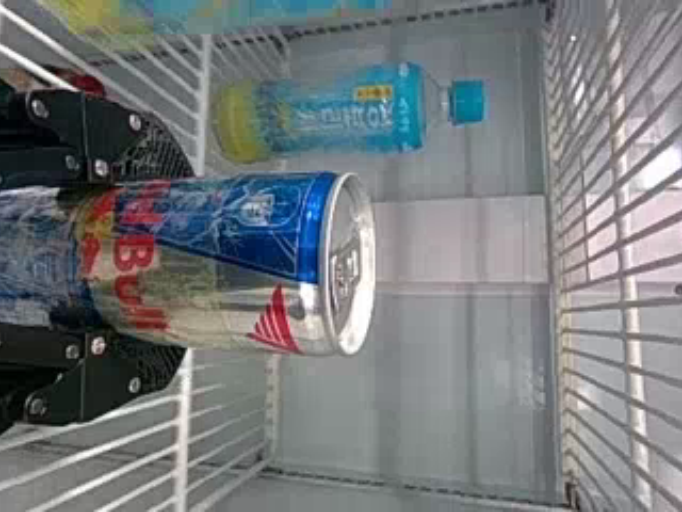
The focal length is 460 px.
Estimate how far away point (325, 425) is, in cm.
47.6
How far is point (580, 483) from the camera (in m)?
0.371
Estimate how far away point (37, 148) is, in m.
0.117
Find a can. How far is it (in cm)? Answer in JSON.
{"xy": [207, 263], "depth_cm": 12.3}
